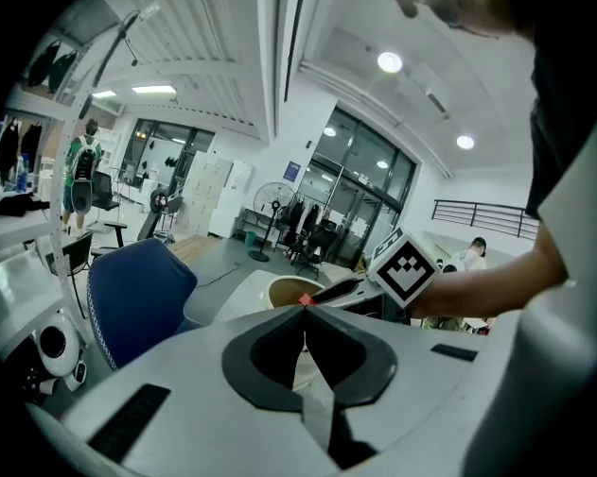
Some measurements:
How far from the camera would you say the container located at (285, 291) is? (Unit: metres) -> Estimated at 0.33 m.
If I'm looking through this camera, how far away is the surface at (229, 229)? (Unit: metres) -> I'd estimate 2.90 m.
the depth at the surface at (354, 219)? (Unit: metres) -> 4.13 m from the camera.
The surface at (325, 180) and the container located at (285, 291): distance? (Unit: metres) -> roughly 3.88 m
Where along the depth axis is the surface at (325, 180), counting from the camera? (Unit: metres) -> 3.72 m, roughly.
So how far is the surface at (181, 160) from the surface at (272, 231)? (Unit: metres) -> It's about 3.37 m.
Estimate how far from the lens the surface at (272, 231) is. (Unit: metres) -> Maybe 3.55 m.
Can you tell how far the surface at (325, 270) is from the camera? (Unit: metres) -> 3.52 m or so.
